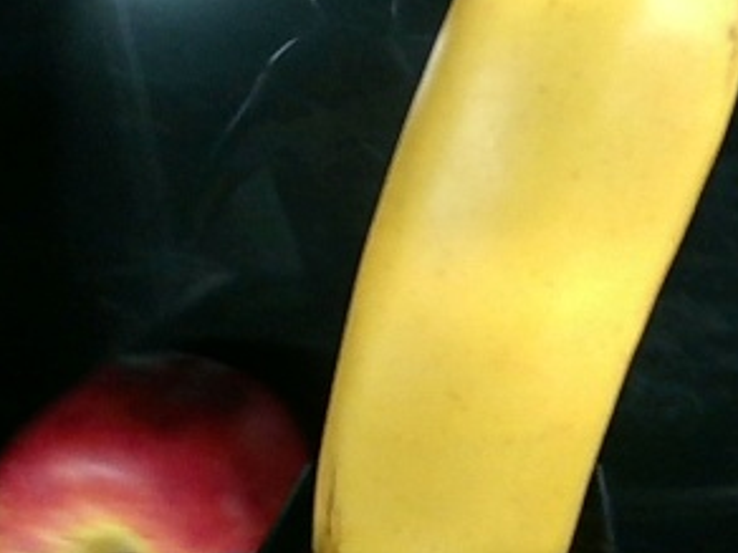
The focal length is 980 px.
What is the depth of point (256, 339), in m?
0.266
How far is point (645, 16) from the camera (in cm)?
9.8
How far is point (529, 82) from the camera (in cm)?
10.1
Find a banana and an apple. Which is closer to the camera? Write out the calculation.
Banana: pixel (580, 89), depth ≈ 10.0 cm
Apple: pixel (163, 463), depth ≈ 20.4 cm
Comparison: 10.0 < 20.4
Closer to the camera: banana
